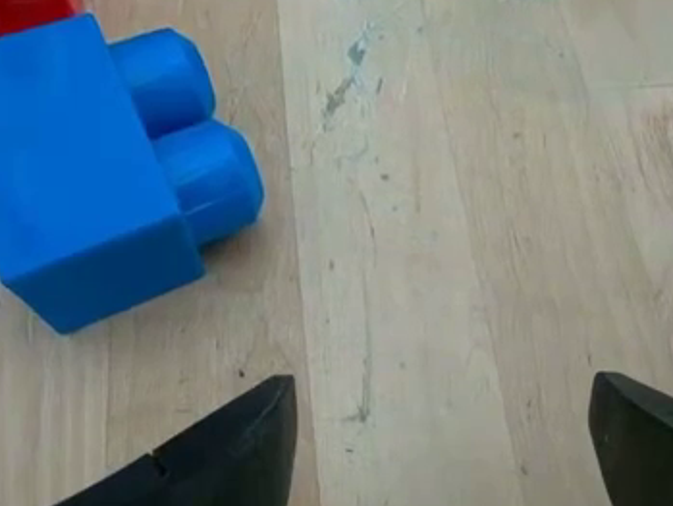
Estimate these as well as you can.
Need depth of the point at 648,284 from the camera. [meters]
Approximately 0.163 m.
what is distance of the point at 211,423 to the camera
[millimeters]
Approximately 83 mm.
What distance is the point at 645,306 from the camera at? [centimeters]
Approximately 16.0 cm.
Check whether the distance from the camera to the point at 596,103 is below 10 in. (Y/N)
Y.
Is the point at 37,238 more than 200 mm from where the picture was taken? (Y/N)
N.
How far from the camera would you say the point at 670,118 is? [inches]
Approximately 7.4 in.
